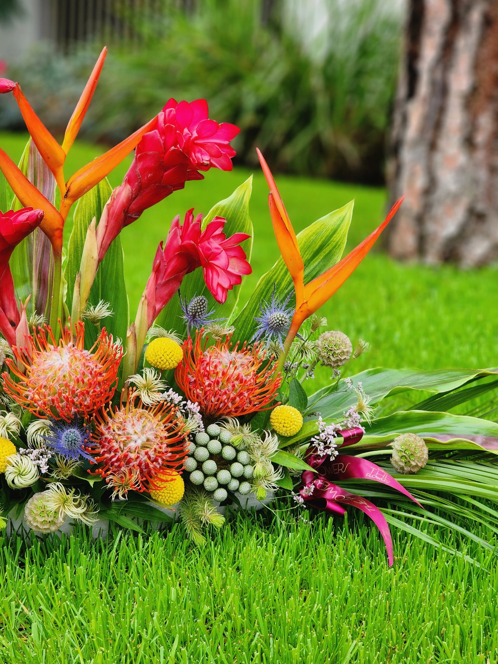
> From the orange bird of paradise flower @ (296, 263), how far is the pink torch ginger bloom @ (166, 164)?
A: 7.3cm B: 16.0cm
B
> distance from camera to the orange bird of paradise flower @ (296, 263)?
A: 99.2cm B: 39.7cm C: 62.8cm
A
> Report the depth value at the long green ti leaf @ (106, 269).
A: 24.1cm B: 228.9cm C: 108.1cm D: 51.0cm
C
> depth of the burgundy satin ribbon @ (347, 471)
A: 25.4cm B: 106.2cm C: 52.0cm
B
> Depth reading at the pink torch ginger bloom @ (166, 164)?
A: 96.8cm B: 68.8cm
A
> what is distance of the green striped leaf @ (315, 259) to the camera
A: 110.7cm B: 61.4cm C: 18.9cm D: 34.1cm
A
